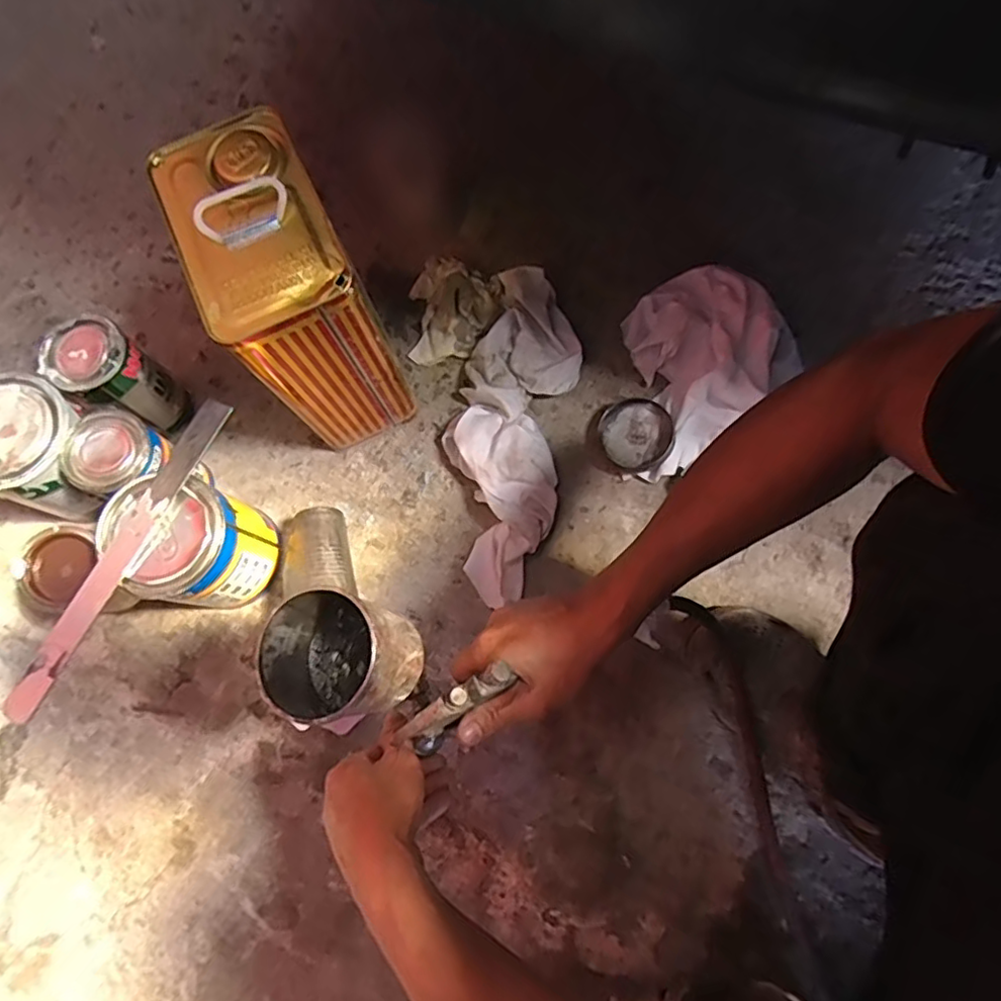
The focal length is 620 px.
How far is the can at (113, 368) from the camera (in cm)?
61.0
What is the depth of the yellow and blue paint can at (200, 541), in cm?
57.7
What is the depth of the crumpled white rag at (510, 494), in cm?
62.9
